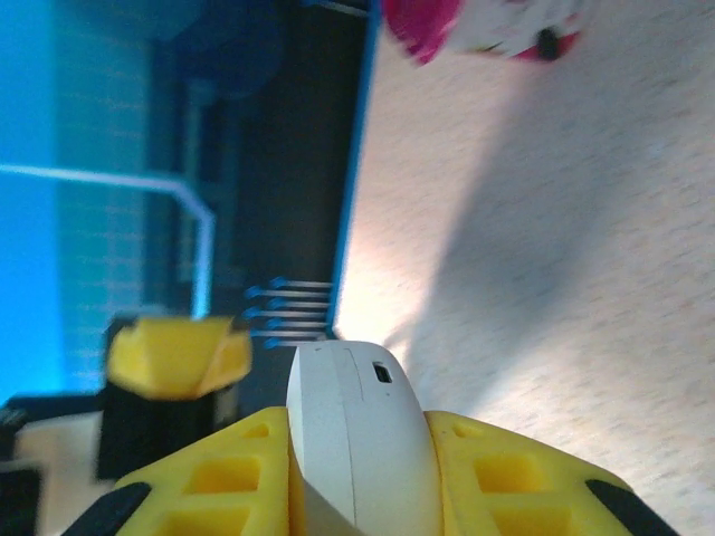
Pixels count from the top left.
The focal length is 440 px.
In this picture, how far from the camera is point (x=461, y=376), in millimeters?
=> approx. 364 millimeters
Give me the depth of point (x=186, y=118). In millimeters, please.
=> approx. 619 millimeters
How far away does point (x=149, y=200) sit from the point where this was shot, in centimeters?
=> approx. 63 centimeters
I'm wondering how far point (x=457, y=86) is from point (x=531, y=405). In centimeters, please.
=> approx. 28 centimeters
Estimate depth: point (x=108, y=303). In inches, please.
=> approx. 26 inches
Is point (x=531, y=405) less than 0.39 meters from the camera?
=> yes
